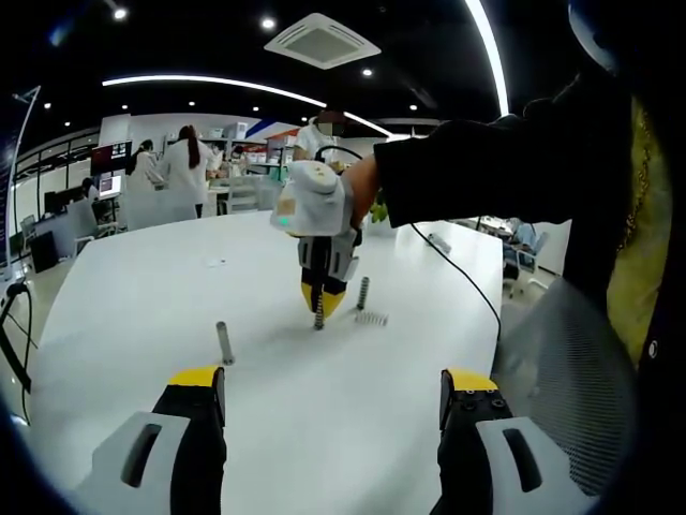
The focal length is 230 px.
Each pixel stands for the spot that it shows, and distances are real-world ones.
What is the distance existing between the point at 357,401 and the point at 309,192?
0.217 meters

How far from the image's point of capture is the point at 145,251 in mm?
508

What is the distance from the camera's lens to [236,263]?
0.519m

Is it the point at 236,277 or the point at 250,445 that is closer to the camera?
the point at 250,445

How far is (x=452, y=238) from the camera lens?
3.780 ft

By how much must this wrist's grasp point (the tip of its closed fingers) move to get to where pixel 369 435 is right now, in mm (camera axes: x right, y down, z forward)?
(28, 104, 61)

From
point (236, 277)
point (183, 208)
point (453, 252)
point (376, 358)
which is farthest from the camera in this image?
point (183, 208)

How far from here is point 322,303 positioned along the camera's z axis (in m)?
0.312

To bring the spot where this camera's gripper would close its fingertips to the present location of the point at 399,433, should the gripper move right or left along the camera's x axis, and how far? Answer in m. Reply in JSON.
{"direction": "right", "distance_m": 0.059}

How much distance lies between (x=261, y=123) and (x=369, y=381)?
6.229m

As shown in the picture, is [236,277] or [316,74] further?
[316,74]

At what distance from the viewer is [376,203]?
0.842 metres

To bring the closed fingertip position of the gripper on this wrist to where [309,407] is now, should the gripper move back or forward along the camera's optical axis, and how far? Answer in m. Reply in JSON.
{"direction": "forward", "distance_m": 0.088}

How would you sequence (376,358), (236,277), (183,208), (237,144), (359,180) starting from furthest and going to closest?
(237,144) → (183,208) → (236,277) → (376,358) → (359,180)

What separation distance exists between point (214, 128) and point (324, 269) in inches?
224.37

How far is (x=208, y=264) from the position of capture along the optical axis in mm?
492

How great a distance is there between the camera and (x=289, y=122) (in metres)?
5.220

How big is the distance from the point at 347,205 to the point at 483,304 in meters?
0.433

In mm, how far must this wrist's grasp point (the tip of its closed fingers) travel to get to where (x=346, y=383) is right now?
145

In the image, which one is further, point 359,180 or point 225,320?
point 225,320

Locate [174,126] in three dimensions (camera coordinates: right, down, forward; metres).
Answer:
(-3.598, -3.142, 3.314)

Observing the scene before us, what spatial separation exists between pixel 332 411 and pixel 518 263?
297.7 centimetres

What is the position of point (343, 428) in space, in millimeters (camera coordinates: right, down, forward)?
(7, 157, 182)

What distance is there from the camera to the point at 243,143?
456.9 cm

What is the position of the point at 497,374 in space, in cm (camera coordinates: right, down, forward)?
(24.7, 16.4, 25.4)

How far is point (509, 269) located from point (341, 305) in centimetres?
318.0

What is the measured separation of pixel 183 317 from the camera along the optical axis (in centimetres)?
29.9
